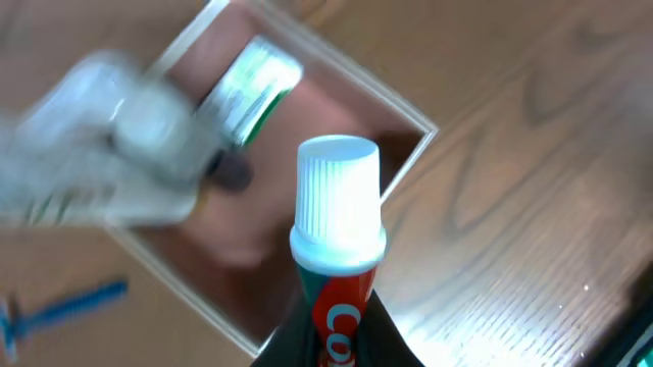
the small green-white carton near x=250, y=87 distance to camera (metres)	0.300
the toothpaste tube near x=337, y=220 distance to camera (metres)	0.066
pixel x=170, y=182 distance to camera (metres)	0.224
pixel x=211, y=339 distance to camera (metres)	0.303
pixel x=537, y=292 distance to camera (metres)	0.296
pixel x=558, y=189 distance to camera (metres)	0.306
